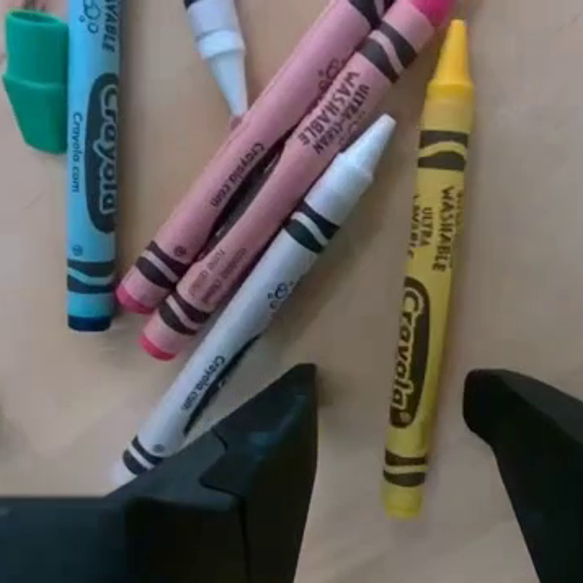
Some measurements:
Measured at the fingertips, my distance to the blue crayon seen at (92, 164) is 7.3 cm.
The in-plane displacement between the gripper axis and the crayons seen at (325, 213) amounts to 1.6 cm to the left and 3.9 cm up.
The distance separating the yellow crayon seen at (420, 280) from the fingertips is 3.0 cm.
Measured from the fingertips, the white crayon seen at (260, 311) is 3.7 cm away.
